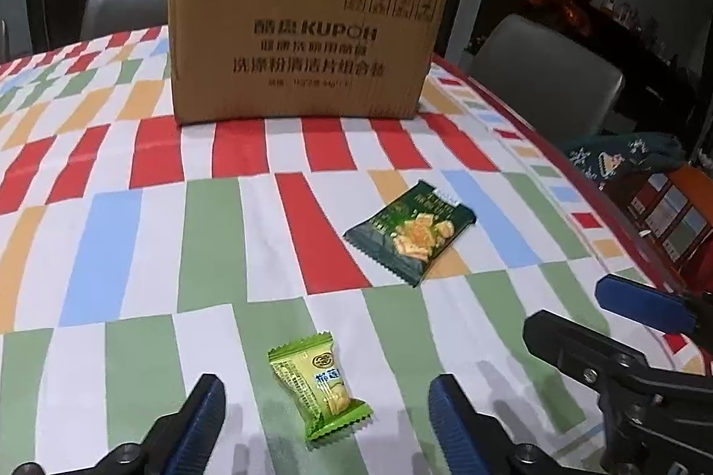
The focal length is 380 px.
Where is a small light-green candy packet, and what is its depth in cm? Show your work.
Location: (320, 387)
Opposite edges: (298, 339), (340, 429)
Size in the image = sqrt((340 - 298)**2 + (429 - 339)**2) = 99 px
Physical size ~ 4.3 cm
Distance from the camera = focal length * physical size / size in the image = 380 * 4.3 / 99 = 16.5 cm
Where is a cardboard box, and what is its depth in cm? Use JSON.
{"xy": [307, 42], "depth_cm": 25.9}
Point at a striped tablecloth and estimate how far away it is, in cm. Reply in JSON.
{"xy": [118, 259], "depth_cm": 19.5}
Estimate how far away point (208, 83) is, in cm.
26.7
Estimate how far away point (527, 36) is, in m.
0.647
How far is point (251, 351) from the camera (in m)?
0.172
